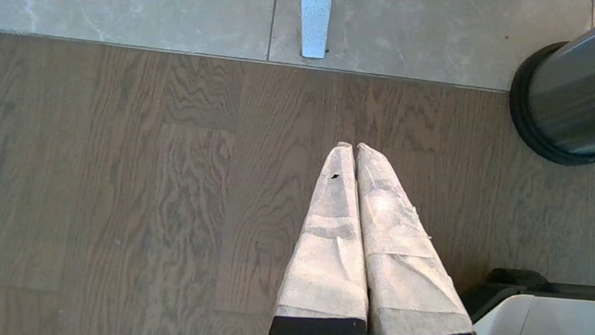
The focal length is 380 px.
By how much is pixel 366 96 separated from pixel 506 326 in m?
0.440

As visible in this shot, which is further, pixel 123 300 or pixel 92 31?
pixel 92 31

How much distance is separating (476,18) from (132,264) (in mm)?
776

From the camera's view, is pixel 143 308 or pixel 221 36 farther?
pixel 221 36

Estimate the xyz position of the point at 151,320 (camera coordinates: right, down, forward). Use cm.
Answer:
(-24.6, 26.0, 64.5)

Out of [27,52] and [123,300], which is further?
[27,52]

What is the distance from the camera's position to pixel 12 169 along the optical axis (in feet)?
2.240

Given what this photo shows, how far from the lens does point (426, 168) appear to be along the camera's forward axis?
679mm

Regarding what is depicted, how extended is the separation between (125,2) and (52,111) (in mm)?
238

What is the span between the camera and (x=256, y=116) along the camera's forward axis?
69.2 cm

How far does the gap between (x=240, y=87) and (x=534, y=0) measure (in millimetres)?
597

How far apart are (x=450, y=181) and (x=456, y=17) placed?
318 mm

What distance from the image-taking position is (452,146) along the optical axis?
68.4cm

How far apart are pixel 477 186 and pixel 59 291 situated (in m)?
0.754

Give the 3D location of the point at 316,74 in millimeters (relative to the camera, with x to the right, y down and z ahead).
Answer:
(36, -172, 703)

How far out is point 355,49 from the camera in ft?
2.325

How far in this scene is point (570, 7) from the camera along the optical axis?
2.351ft

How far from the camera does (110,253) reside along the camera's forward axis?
66.0 centimetres

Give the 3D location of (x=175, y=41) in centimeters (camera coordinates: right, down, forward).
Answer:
(-22.2, -23.2, 71.1)

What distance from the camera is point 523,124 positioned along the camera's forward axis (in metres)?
0.670

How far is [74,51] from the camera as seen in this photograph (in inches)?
27.85
